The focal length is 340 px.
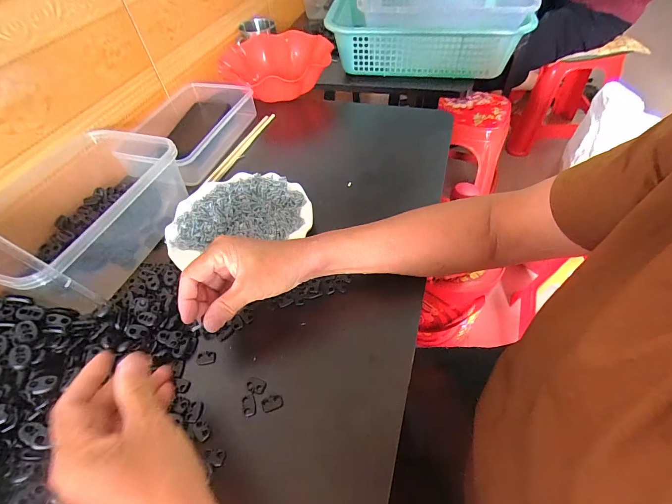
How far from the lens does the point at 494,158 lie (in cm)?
121.0

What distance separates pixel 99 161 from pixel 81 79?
11.1 centimetres

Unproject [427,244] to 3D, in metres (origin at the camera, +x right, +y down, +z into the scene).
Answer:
(0.094, -0.007, 0.345)

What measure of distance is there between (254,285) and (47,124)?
387 mm

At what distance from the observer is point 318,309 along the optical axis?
0.377 metres

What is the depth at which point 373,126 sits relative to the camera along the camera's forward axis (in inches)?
24.04

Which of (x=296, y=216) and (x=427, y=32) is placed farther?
(x=427, y=32)

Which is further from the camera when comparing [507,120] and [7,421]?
[507,120]

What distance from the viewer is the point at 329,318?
372 millimetres

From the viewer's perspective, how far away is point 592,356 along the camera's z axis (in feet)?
0.771

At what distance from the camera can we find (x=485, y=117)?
115.5cm

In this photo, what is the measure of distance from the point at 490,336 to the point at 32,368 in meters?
1.303

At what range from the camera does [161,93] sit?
1.978 feet

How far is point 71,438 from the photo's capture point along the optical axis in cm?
20.7

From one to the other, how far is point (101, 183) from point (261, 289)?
0.384 meters

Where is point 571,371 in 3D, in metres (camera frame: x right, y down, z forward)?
(0.179, 0.091, 0.255)

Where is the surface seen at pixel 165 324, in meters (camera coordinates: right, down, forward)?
(-0.180, 0.077, 0.355)

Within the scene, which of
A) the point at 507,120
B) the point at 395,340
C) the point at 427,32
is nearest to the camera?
the point at 395,340

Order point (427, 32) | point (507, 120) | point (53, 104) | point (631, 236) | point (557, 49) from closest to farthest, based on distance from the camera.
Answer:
point (631, 236) → point (53, 104) → point (427, 32) → point (507, 120) → point (557, 49)

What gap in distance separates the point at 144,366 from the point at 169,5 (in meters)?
0.651

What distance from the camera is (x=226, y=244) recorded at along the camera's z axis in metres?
0.307

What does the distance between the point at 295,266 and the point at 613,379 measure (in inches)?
9.62

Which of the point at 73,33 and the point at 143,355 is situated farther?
the point at 73,33
